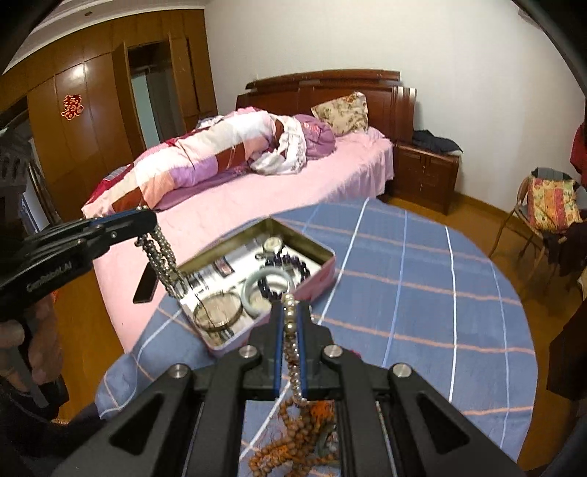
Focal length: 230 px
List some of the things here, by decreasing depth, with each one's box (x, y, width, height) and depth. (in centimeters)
1. floral pillow: [311, 91, 57, 45]; 145.6 cm
2. brown wooden nightstand: [386, 143, 74, 72]; 137.1 cm
3. black smartphone: [133, 262, 25, 42]; 51.7 cm
4. black bead bracelet: [257, 254, 53, 47]; 34.1 cm
5. gold bangle: [192, 291, 51, 42]; 28.5 cm

